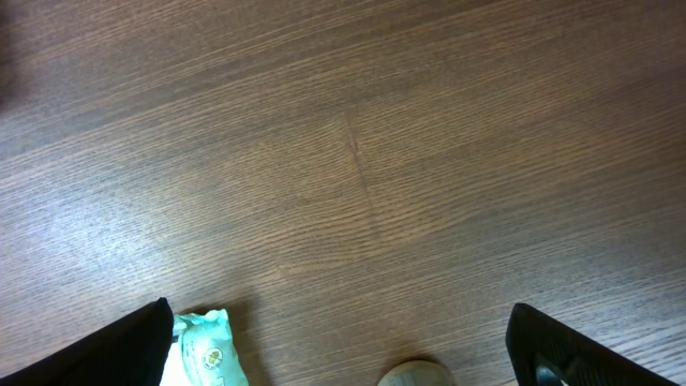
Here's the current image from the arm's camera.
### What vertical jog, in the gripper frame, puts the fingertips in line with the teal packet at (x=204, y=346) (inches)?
4.2 in down

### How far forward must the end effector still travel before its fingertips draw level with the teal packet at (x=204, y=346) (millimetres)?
84 mm

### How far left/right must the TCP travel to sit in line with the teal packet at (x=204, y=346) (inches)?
3.3 in left

